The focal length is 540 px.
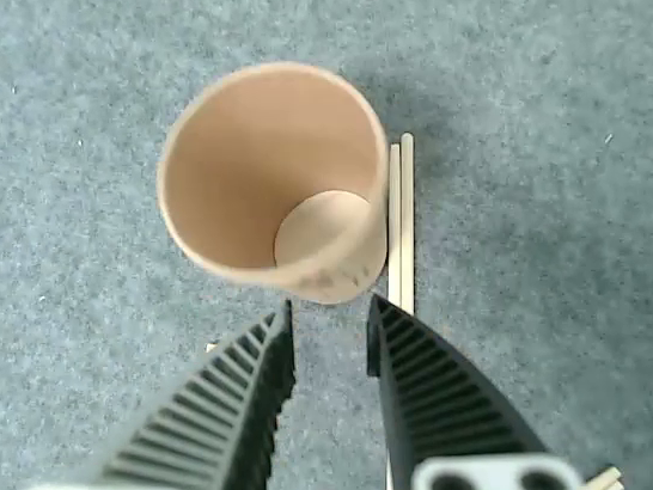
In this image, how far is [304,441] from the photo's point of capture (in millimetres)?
254

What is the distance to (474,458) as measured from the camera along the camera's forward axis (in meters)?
0.081

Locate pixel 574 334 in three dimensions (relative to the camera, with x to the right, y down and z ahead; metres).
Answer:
(0.118, 0.042, 0.259)

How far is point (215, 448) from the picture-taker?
0.283 feet

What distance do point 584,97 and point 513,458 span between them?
242 millimetres

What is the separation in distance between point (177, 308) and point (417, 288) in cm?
12.3

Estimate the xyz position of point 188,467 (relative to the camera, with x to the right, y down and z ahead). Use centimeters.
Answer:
(-2.1, 3.4, 8.3)

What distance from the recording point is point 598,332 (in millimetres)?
258

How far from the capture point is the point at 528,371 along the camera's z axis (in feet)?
0.849

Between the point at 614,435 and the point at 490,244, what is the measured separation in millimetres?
102

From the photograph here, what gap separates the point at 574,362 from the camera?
0.842 ft

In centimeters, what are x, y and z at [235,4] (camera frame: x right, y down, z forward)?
(-5.1, -13.3, 29.9)

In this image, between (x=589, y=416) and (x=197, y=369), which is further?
(x=589, y=416)

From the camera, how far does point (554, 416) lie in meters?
0.255

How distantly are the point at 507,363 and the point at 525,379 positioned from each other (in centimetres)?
1.0

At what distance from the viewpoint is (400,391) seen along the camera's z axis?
0.321 feet

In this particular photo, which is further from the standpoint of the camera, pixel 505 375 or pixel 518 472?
pixel 505 375

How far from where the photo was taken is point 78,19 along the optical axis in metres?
0.312

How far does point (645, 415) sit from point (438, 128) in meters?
0.166

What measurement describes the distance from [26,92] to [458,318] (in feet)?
0.887

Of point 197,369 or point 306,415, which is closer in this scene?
point 197,369
